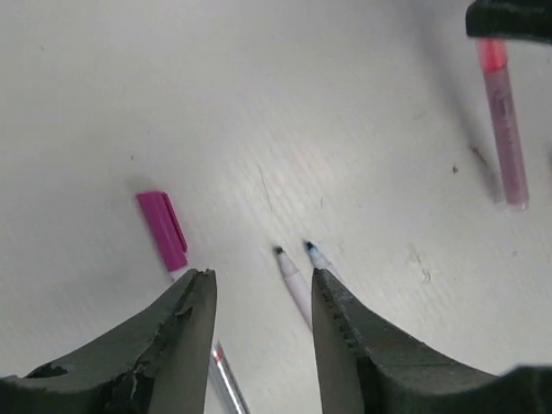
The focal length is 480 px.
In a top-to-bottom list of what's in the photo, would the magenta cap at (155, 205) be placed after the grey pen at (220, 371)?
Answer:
no
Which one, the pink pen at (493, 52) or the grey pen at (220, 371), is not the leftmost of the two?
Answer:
the pink pen
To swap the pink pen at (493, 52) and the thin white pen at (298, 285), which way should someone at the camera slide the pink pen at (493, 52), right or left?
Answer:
left
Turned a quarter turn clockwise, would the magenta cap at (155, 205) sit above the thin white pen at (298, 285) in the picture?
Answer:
yes
